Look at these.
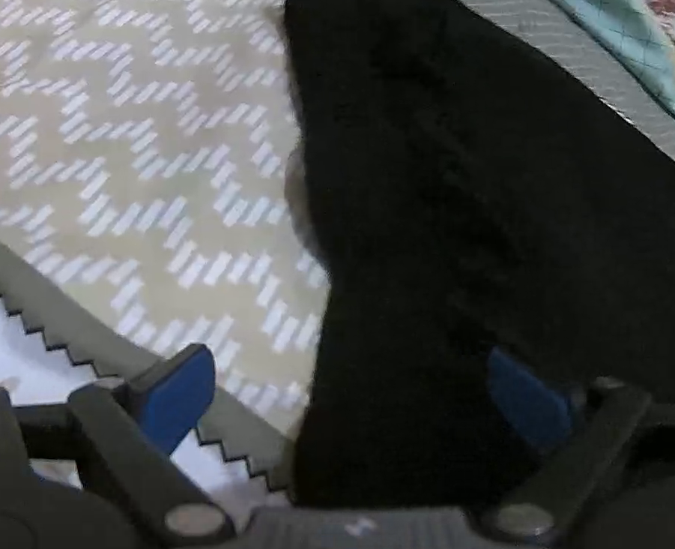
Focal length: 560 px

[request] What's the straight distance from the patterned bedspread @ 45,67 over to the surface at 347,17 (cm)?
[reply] Around 16.8 centimeters.
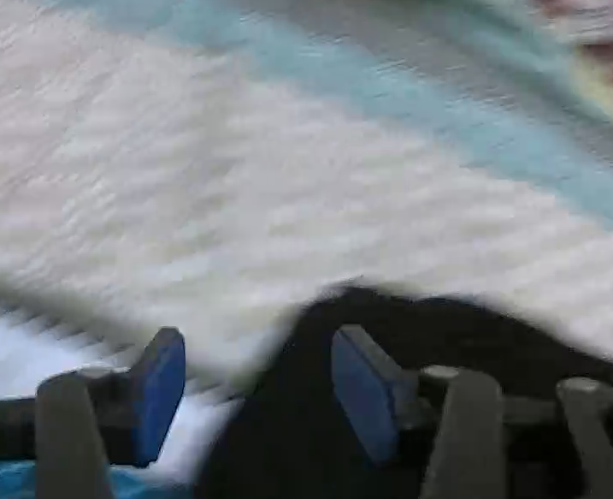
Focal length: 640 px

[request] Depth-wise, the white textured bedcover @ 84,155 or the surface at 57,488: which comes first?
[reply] The surface at 57,488.
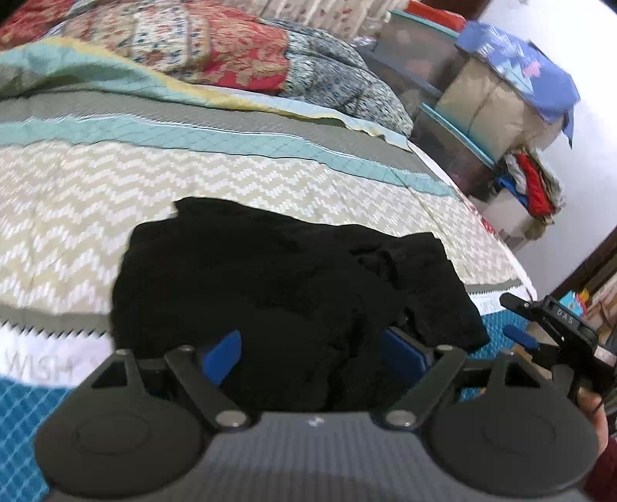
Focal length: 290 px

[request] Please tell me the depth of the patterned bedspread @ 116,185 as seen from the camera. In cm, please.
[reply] Around 26.9 centimeters.
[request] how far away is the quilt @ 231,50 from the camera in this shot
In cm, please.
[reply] Around 50.2 centimeters.
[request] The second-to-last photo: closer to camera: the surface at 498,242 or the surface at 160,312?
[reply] The surface at 160,312.
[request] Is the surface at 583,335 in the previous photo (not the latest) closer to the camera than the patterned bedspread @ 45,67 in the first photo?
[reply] No.
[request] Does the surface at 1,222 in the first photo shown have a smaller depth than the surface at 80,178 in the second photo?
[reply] Yes.
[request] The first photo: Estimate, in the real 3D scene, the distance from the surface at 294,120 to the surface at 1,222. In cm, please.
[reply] Around 14.3 centimeters.
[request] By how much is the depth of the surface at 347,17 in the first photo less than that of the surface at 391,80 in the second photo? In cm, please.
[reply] 23.8 centimeters.
